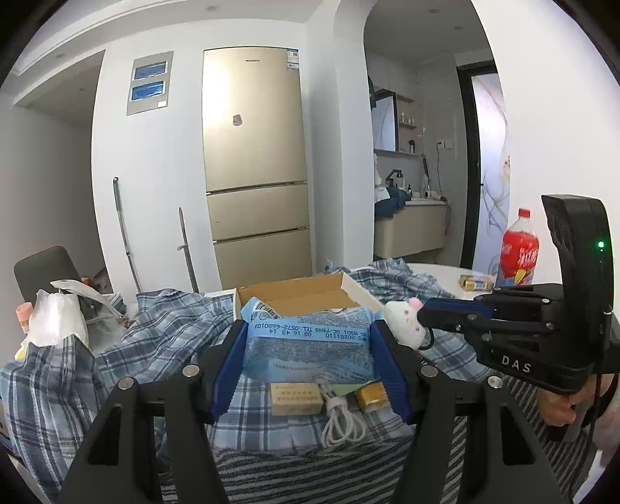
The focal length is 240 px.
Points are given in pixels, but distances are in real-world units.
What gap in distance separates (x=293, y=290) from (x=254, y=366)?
0.393 m

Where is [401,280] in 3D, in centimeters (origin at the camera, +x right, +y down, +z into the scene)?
(19.4, 3.9, 48.0)

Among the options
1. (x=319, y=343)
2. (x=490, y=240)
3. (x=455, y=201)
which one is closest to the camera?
(x=319, y=343)

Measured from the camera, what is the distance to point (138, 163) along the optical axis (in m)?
1.223

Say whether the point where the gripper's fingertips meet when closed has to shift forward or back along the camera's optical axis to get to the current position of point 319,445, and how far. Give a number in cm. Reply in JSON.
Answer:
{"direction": "forward", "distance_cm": 6.1}

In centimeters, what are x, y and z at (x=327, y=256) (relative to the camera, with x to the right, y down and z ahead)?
(13.1, -3.8, 175.7)

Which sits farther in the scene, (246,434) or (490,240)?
(490,240)

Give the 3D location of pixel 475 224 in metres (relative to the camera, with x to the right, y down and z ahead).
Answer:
(1.454, -0.328, 1.711)

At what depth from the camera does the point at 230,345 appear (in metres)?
0.093

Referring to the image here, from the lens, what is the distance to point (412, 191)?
2104mm

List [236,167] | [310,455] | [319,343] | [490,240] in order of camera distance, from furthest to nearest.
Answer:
[490,240]
[236,167]
[310,455]
[319,343]

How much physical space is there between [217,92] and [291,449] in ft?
4.339

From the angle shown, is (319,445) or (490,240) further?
(490,240)

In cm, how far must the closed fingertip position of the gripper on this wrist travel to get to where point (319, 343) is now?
2.2

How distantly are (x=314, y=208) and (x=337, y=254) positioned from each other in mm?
451

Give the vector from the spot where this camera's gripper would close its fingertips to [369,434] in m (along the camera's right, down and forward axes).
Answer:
(0.064, 0.150, 0.070)

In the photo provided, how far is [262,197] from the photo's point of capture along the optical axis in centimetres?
115.6

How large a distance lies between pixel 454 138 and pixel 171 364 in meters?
2.401

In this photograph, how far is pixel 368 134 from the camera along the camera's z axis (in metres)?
1.334

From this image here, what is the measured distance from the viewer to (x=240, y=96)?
0.943 m

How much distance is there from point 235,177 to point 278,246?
426 mm

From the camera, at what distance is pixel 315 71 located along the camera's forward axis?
4.415 feet

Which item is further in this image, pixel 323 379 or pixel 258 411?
pixel 258 411

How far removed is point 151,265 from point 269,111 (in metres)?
1.316

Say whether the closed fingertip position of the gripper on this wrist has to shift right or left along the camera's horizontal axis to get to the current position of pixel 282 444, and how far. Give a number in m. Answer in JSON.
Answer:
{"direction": "left", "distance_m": 0.029}

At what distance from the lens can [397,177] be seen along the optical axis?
72.28 inches

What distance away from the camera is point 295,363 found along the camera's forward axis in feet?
0.359
